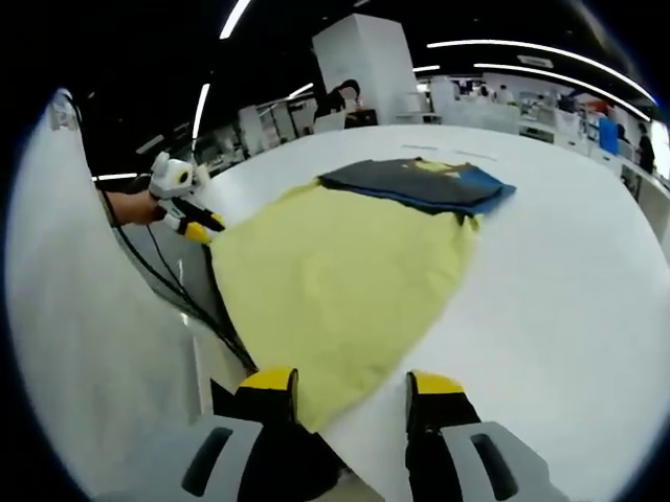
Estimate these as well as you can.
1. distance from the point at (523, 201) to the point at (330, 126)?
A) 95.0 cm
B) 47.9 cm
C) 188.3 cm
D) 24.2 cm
C) 188.3 cm
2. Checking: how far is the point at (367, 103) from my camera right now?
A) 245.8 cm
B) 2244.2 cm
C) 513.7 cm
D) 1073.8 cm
A) 245.8 cm
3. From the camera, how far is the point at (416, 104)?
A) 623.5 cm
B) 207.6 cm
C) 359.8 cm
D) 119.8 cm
B) 207.6 cm
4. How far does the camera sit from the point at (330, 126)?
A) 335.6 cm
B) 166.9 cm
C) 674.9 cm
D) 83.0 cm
B) 166.9 cm
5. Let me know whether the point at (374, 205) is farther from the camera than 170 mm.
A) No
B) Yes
B) Yes
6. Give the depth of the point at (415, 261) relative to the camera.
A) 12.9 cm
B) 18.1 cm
B) 18.1 cm
